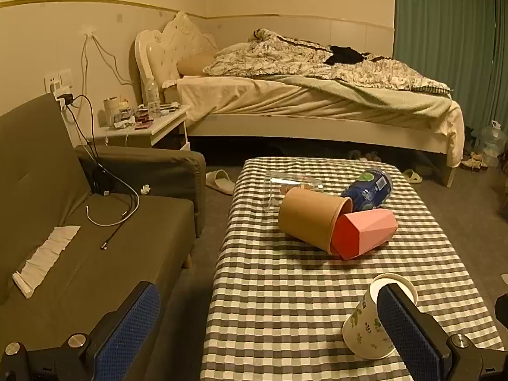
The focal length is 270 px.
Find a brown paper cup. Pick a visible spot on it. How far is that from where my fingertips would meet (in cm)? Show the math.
Where the fingertips would meet: pixel (267, 277), depth ≈ 13.1 cm
Brown paper cup: pixel (307, 216), depth ≈ 35.9 cm
Ahead = object depth - fingertip depth = 35.9 - 13.1 = 22.8 cm
Right of the fingertips ≈ 5.4 cm
Down from the fingertips ≈ -2.4 cm
Distance = √(ahead² + right² + down²) = √(22.8² + 5.4² + (-2.4)²) = 23.6 cm
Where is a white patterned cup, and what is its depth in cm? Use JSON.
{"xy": [365, 335], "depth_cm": 23.4}
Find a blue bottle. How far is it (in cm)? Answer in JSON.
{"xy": [369, 191], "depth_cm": 41.8}
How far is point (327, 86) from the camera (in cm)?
136.1
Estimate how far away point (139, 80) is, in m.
1.406
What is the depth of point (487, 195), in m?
1.535
